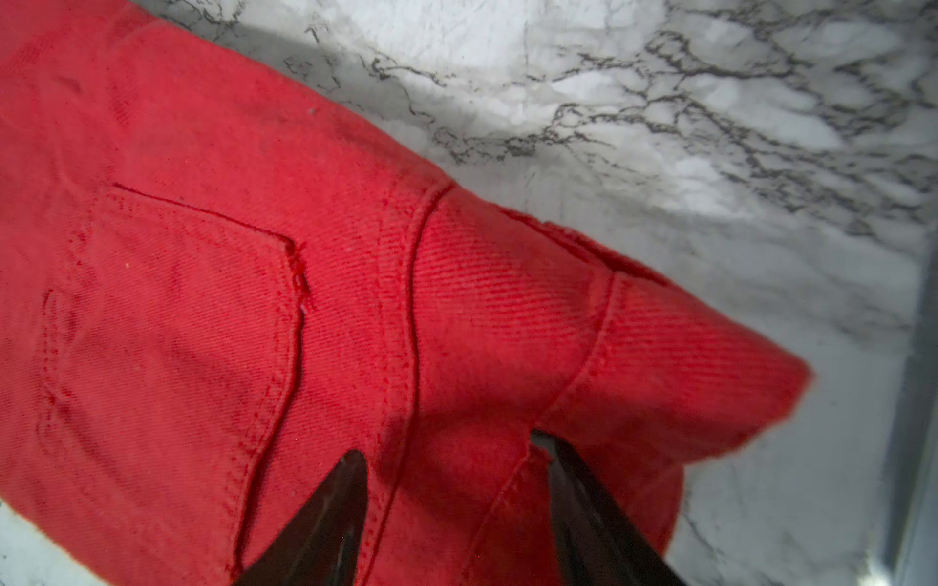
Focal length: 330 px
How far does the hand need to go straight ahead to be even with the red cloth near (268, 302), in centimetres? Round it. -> 3
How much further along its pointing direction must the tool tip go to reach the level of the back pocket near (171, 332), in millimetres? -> 33
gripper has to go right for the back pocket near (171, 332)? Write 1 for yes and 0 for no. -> 0
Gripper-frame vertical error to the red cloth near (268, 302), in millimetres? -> up by 37
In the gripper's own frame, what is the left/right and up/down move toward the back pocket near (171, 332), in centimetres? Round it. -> left by 10; up by 2
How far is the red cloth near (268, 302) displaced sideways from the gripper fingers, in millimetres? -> left by 60
